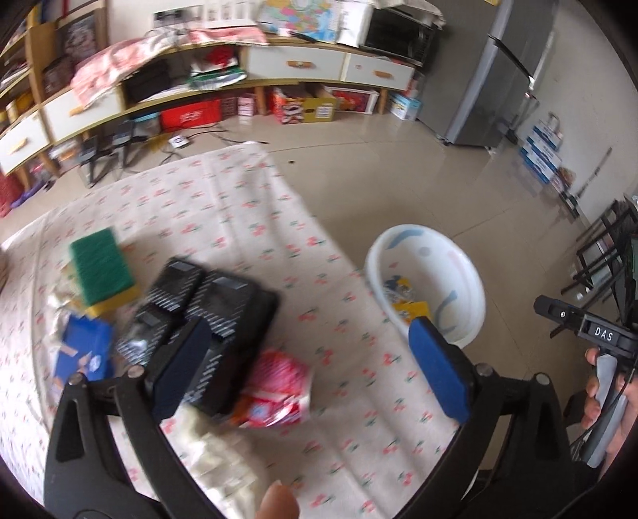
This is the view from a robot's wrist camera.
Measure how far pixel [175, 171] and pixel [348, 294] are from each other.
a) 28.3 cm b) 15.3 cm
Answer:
a)
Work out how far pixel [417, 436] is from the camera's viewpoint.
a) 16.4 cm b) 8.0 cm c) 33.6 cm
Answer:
a)
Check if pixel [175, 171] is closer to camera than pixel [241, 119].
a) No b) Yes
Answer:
b)
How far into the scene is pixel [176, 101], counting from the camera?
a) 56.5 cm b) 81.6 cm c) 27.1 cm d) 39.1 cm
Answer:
b)
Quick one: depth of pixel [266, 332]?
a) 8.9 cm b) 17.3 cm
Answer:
b)
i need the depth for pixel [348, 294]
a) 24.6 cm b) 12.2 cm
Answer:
a)
